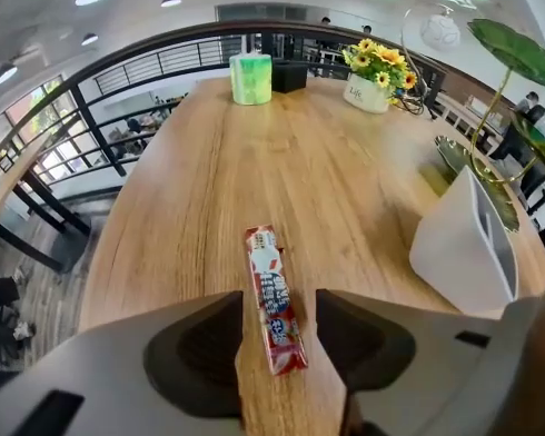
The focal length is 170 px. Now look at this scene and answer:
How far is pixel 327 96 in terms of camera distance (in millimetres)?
400

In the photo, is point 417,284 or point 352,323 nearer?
point 352,323

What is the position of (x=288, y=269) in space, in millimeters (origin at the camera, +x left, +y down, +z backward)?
(-14, 46, -145)

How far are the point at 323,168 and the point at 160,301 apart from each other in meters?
0.240

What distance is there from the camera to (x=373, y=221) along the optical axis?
174 millimetres

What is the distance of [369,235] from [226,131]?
273 mm

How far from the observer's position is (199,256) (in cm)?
15.0

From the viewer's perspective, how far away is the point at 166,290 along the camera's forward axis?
13.0 centimetres

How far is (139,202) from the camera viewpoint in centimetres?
18.2

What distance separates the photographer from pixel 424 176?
0.225 metres

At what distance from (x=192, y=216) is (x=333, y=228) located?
15.0 cm

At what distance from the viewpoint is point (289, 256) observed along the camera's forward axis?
15.2cm

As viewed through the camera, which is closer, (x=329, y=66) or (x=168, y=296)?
(x=168, y=296)

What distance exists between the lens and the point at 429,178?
0.223 metres

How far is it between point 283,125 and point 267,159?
0.111 metres

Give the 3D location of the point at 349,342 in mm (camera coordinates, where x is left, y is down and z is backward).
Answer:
(-35, 57, -63)

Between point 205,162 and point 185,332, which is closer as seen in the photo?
point 185,332

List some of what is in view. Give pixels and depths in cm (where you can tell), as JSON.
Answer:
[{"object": "white container", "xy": [468, 245]}, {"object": "wooden table", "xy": [362, 185], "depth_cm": 20.5}, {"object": "red snack packet", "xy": [274, 289], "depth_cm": 12.6}]
